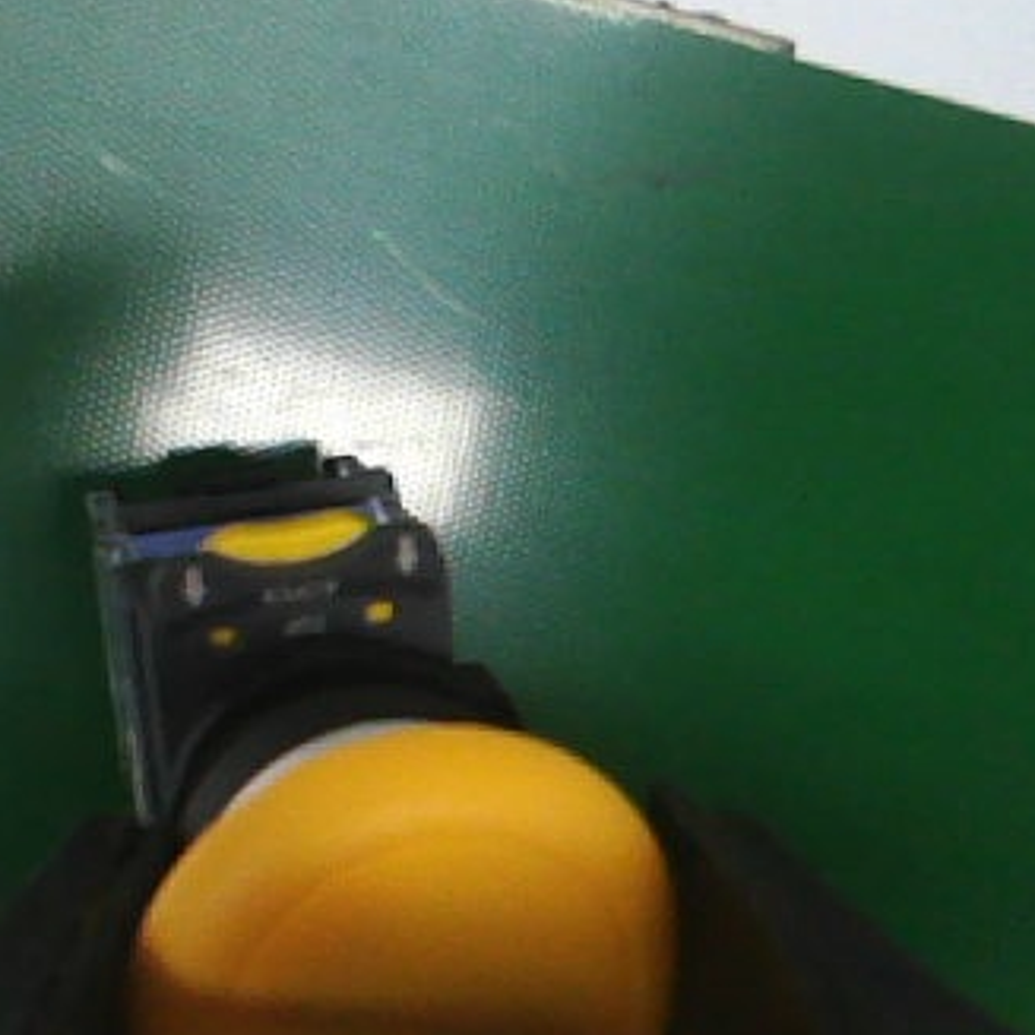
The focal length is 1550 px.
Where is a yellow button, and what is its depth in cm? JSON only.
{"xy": [397, 989], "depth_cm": 10.6}
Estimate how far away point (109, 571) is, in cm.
14.9
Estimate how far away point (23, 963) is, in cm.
9.6
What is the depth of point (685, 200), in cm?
18.6
